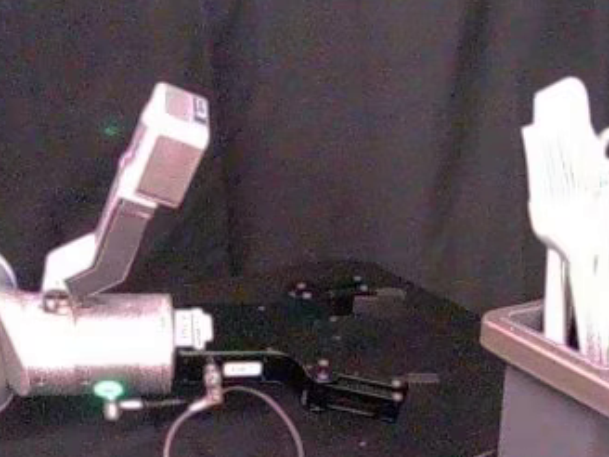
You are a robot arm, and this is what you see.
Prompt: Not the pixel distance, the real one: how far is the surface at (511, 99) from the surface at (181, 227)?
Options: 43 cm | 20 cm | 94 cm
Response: 43 cm

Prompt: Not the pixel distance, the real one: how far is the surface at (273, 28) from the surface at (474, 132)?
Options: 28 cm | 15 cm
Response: 28 cm

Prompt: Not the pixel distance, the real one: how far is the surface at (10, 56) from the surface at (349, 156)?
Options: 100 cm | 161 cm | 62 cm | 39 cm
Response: 39 cm

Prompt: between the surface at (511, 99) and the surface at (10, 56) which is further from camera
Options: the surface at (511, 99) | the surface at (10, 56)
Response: the surface at (511, 99)

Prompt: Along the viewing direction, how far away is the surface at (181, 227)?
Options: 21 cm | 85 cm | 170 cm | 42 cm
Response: 85 cm

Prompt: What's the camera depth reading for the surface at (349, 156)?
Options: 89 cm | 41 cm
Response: 89 cm

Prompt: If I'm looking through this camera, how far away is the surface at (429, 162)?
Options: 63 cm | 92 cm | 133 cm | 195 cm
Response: 92 cm

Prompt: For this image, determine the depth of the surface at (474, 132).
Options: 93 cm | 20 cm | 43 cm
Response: 93 cm

